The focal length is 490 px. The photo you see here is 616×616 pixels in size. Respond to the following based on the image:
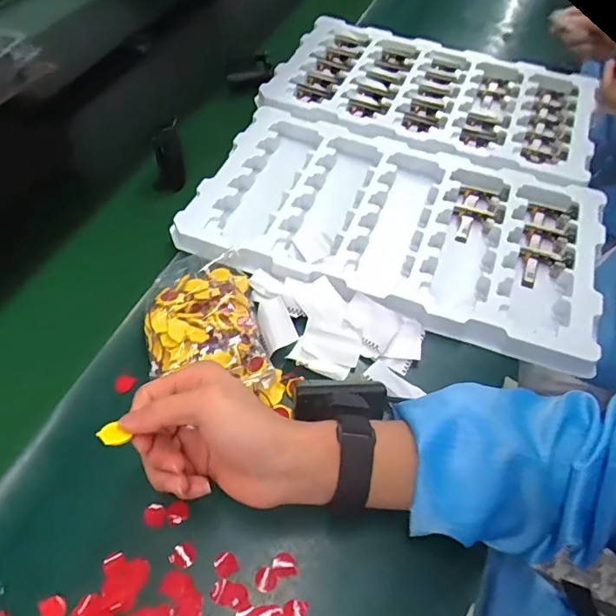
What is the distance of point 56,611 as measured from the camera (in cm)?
33.1

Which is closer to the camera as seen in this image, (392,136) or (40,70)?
(392,136)

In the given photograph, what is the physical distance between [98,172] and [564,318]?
1.952ft

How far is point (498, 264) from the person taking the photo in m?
0.506

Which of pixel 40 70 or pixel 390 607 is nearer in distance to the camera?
pixel 390 607

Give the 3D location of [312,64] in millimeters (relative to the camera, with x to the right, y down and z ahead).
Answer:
(7, -357, 724)

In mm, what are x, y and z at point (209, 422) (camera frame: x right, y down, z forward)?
(-61, 71, 302)

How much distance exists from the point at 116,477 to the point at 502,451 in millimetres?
289

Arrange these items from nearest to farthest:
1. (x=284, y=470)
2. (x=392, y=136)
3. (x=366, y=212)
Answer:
(x=284, y=470) < (x=366, y=212) < (x=392, y=136)

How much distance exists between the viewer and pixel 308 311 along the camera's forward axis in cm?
47.1

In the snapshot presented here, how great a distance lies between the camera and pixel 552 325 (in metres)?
0.462

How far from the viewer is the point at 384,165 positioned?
1.949ft

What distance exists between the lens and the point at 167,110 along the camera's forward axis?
2.401 ft

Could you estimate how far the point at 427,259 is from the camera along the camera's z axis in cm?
50.3

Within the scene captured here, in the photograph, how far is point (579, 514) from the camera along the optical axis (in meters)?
0.330

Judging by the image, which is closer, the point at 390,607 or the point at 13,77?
the point at 390,607

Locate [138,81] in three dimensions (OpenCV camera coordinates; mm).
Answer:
(-263, -351, 766)

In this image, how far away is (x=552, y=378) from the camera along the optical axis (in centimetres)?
45.6

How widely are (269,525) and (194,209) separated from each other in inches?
13.07

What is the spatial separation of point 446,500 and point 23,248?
2.079 ft

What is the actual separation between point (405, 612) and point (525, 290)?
323 millimetres

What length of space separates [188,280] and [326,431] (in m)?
0.229

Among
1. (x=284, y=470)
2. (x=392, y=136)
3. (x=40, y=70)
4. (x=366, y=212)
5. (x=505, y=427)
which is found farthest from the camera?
(x=40, y=70)
